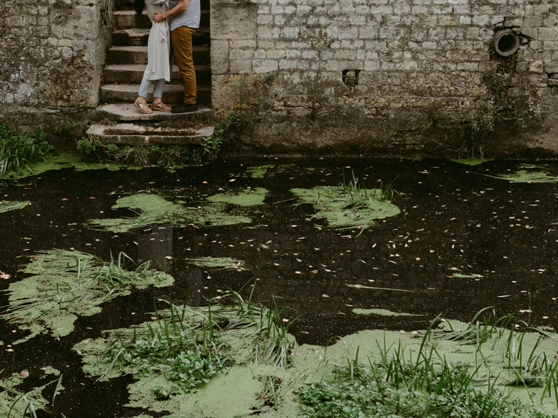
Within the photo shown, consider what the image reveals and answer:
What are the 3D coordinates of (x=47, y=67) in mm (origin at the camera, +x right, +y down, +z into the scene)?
(-2337, -1418, 8310)

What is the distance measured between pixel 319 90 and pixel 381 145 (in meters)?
0.86

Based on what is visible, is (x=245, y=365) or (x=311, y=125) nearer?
(x=245, y=365)

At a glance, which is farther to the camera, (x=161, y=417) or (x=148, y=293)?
(x=148, y=293)

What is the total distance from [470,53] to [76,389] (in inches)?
222

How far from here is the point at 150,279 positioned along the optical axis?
575 centimetres

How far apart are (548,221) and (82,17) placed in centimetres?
471

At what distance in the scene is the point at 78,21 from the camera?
26.9 feet

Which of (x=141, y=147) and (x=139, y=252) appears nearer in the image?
(x=139, y=252)

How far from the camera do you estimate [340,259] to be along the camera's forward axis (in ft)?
20.5

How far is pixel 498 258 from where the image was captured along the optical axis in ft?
20.8

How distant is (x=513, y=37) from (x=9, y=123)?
199 inches

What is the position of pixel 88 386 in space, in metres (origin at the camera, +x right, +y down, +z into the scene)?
(-1.05, 0.97, 4.45)

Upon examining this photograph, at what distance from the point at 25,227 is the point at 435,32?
439 cm

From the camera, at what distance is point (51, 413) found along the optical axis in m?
4.18

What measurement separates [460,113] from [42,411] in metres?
5.79

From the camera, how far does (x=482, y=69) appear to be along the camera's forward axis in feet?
28.2

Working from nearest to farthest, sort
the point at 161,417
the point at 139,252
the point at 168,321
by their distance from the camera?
1. the point at 161,417
2. the point at 168,321
3. the point at 139,252

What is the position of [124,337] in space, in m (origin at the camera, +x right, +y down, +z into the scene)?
(-0.93, 0.77, 4.88)

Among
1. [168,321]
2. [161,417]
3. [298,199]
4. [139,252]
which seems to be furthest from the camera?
[298,199]

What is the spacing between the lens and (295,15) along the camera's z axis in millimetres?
8321

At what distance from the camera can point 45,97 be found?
8372 millimetres

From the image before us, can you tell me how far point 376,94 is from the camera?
8599 millimetres
